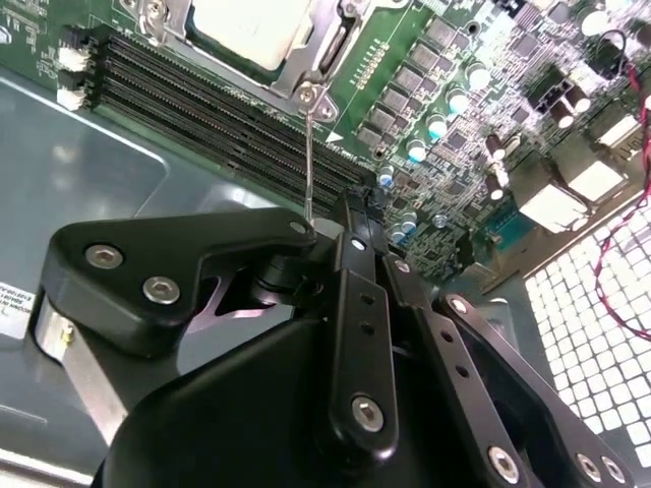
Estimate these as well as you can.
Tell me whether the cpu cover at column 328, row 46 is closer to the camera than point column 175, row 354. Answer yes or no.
No.
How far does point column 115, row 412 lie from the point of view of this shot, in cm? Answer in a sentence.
The camera is separated from point column 115, row 412 by 6.3 centimetres.
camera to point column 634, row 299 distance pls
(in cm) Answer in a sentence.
Along the camera's viewing axis, point column 634, row 299 is 13.9 centimetres out.
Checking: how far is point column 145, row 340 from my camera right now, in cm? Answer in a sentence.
From the viewpoint of this photo, point column 145, row 340 is 6.7 centimetres away.
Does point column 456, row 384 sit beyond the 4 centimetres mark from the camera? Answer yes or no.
Yes.
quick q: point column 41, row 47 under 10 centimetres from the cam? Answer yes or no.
No.
